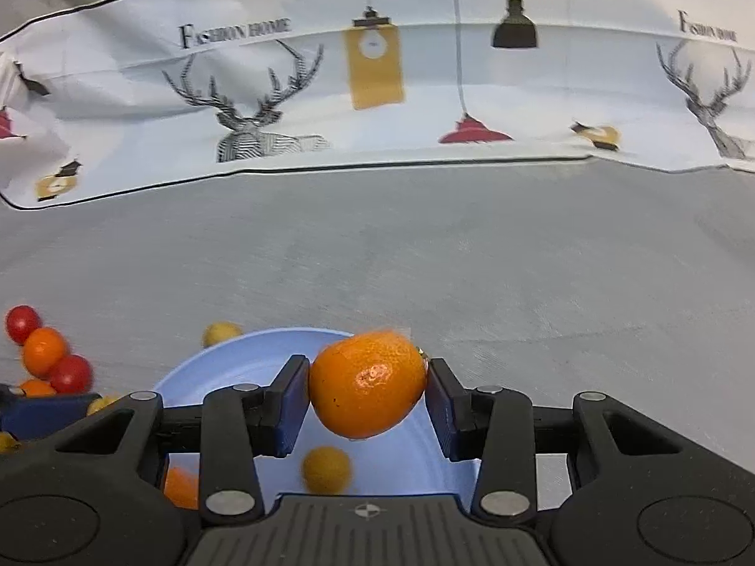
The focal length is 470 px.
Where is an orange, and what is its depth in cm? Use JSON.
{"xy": [368, 379], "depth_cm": 12.7}
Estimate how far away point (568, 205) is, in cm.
39.7
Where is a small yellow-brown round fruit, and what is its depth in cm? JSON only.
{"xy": [327, 469], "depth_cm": 22.0}
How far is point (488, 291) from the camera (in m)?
0.332
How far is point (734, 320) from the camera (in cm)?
28.9
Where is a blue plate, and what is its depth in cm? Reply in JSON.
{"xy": [403, 460], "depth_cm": 24.0}
